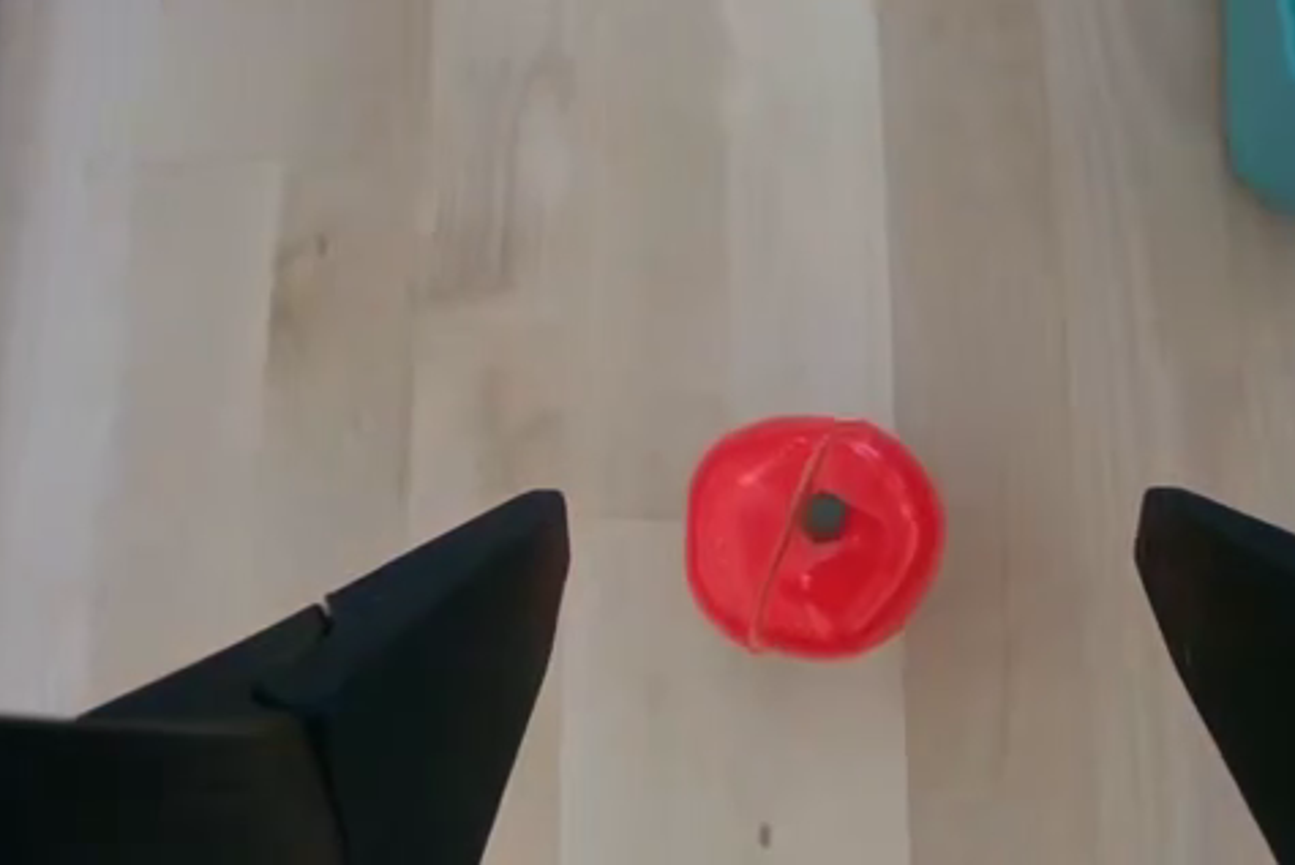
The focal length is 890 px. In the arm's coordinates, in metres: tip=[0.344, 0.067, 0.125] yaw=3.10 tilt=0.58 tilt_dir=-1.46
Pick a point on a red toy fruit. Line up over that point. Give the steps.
Red toy fruit: pixel (816, 533)
Going straight down, the gripper lands at: (870, 556)
Gap right in the picture ≈ -0.011 m
Gap up in the picture ≈ 0.005 m
Picture right, in the arm's axes = (cos(yaw), sin(yaw)) = (cos(3.10), sin(3.10)) = (-0.999, 0.042)
Picture up, in the arm's axes = (-sin(yaw), cos(yaw)) = (-0.042, -0.999)
Move = gap right · picture right + gap up · picture up = -0.011 · (-0.999, 0.042) + 0.005 · (-0.042, -0.999) = (0.011, -0.005) m
Target = tip + move = (0.344, 0.067) + (0.011, -0.005) = (0.355, 0.062) m
Length of the move = √(0.011² + (-0.005)²) = 0.012 m
Lined up to begin with (within 0.02 m)? 0.012 < 0.02, so yes
